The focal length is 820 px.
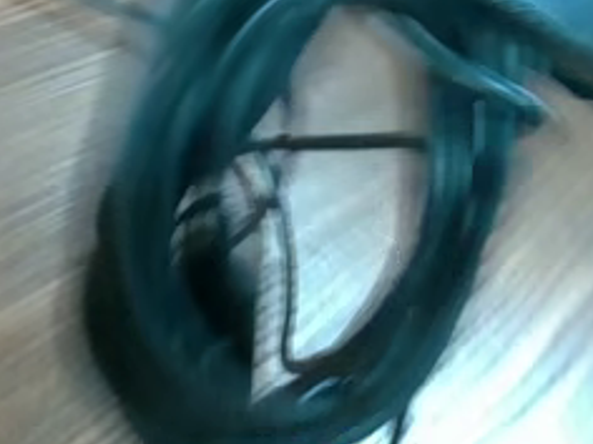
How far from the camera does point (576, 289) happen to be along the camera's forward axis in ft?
1.429

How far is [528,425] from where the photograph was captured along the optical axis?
0.386 metres

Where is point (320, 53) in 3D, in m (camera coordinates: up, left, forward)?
(0.074, -0.011, 0.362)

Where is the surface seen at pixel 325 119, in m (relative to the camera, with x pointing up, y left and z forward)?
(0.044, -0.012, 0.353)

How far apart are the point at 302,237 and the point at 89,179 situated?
92mm

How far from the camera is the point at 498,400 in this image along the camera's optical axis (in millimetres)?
377

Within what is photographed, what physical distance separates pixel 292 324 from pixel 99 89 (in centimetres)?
11.4

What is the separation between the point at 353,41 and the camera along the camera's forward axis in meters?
0.377

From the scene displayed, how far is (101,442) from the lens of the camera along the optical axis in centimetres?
25.8

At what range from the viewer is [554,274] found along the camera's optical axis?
42.6 centimetres

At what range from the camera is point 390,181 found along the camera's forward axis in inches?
14.54

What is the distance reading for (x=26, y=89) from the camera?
27.4cm

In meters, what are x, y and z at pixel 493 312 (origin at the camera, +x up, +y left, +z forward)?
(-0.043, -0.094, 0.389)

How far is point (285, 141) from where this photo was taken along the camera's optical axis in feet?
1.107
